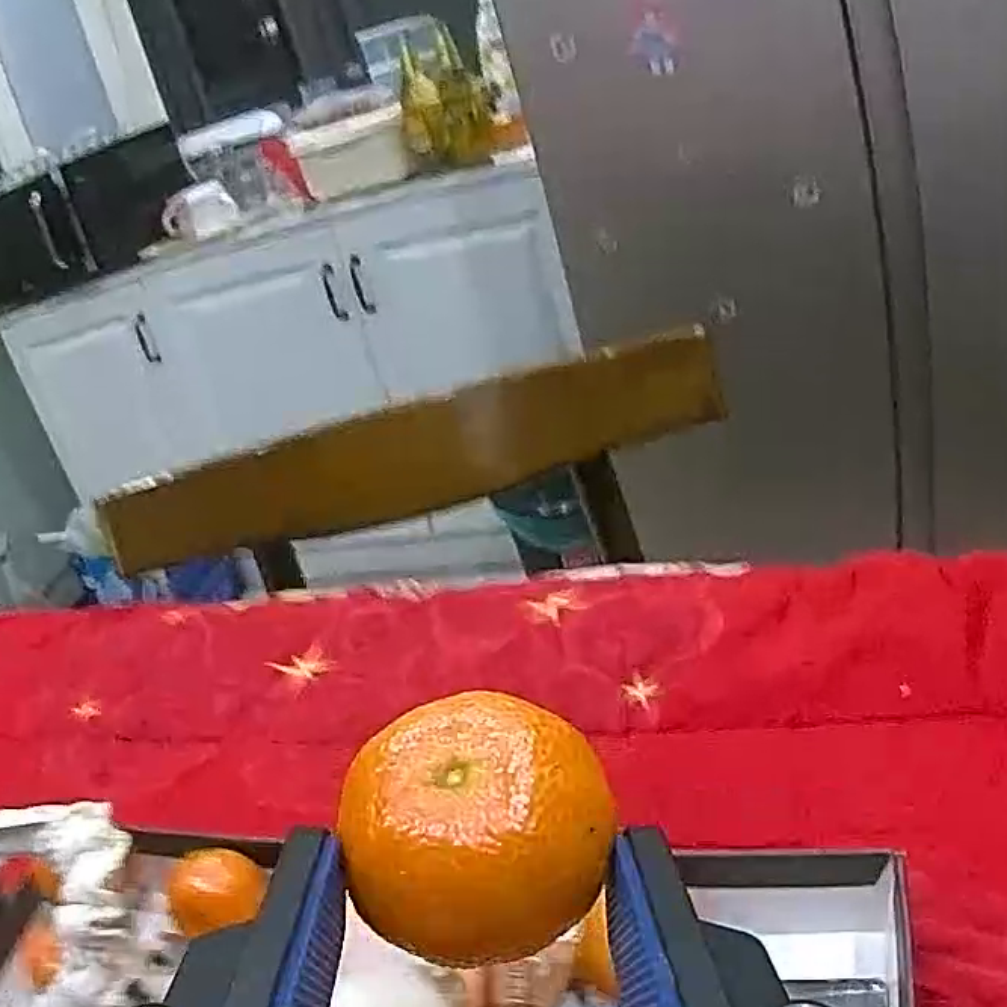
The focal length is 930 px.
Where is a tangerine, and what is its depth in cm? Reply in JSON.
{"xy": [477, 829], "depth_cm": 11.0}
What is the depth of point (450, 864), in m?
0.11
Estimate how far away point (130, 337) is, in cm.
177.2
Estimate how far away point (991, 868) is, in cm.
25.7
